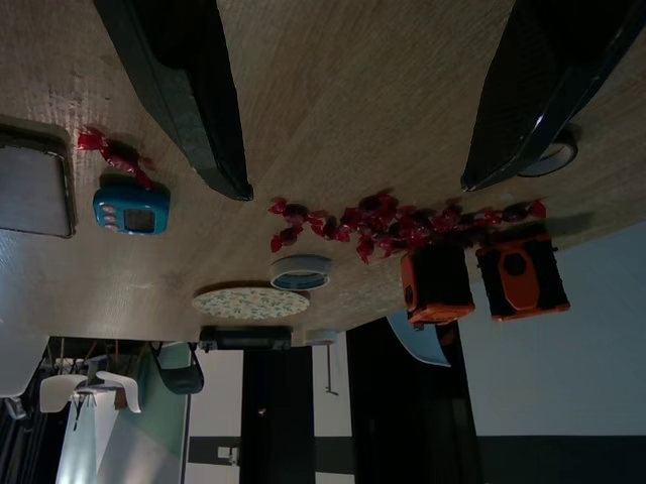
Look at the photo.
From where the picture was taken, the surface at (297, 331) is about 0.91 m away.
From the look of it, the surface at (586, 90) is 0.07 m from the camera.
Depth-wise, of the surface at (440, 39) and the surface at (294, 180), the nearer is the surface at (440, 39).
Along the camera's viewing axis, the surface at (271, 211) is 0.36 m out.
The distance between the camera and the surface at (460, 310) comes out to 0.44 m.
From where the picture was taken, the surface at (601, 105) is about 0.27 m away.
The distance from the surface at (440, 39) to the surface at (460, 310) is 0.30 m.
